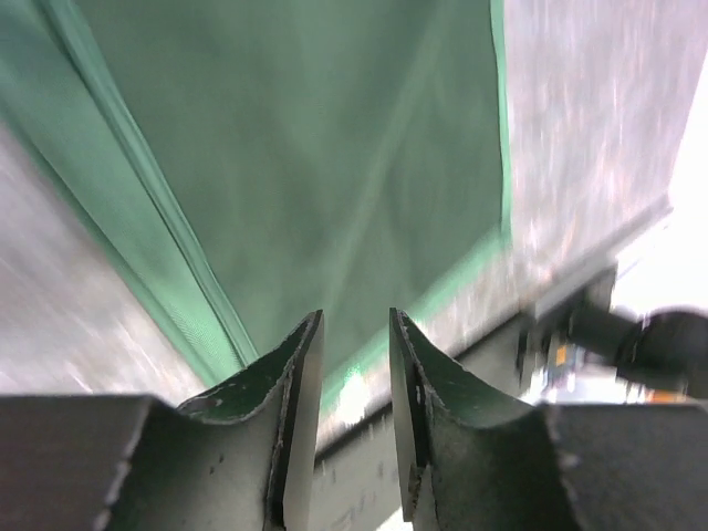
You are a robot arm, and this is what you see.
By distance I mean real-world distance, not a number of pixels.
Operator: How far apart, point to point, are point 524,399 and point 93,181?
Robot: The distance is about 462 mm.
Operator: Say the depth of point 302,329.
Robot: That's 127 mm.
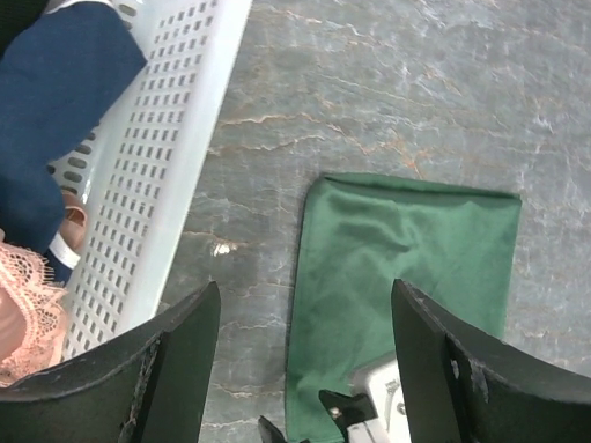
Operator: How far apart, point to point, are point 32,307 and point 301,261?
Robot: The distance is about 197 mm.
Operator: Say the depth of point 219,205.
Robot: That's 344 mm.
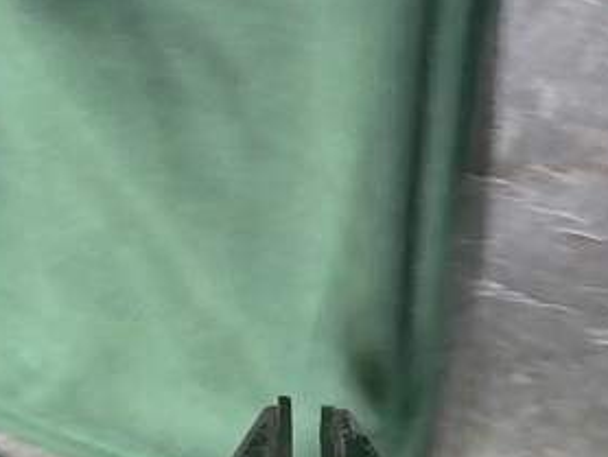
Operator: How far apart, point to point, are point 390,22 and point 64,18?
Robot: The distance is about 71 mm.
Operator: Say the depth of point 64,18.
Robot: That's 175 mm.
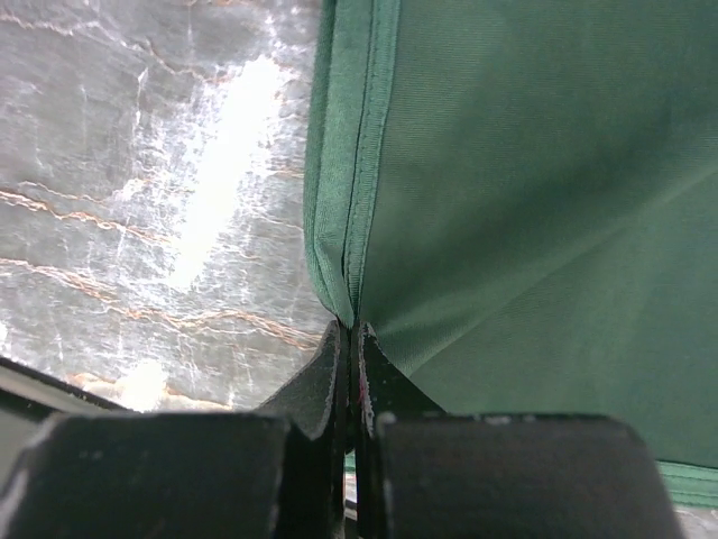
Operator: How far apart, point to point, are point 290,363 and point 654,256?
Robot: The distance is about 136 mm.
Operator: Say the depth of point 86,136.
Robot: That's 145 mm.
